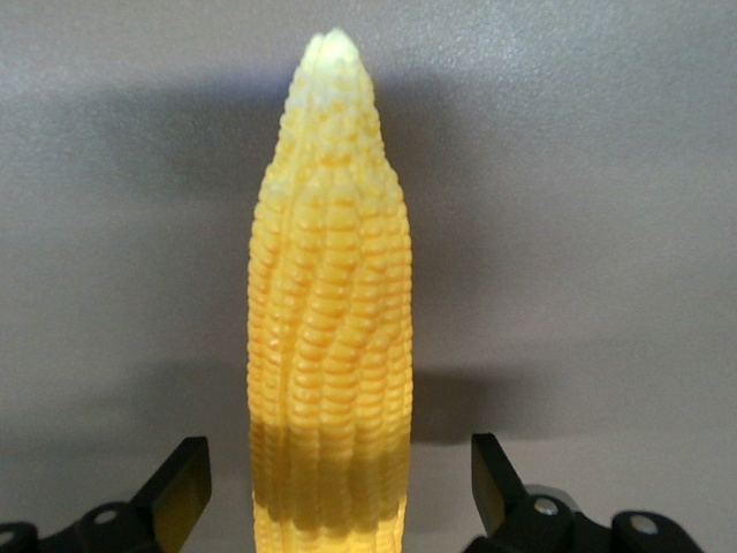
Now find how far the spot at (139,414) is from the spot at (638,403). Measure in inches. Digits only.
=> 7.2
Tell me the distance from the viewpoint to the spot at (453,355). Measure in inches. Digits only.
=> 6.0
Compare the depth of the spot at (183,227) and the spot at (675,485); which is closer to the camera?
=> spot at (183,227)
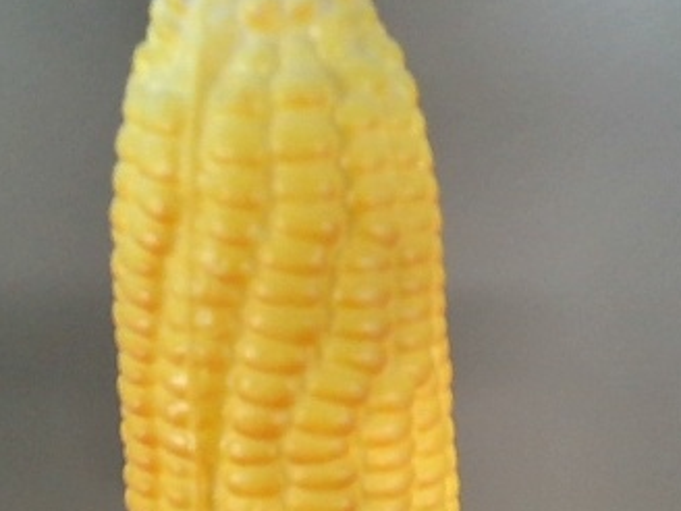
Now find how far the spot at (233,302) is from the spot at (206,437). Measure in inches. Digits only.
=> 0.7
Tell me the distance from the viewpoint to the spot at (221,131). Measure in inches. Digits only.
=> 3.8
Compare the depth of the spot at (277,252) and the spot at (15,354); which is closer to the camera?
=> spot at (277,252)
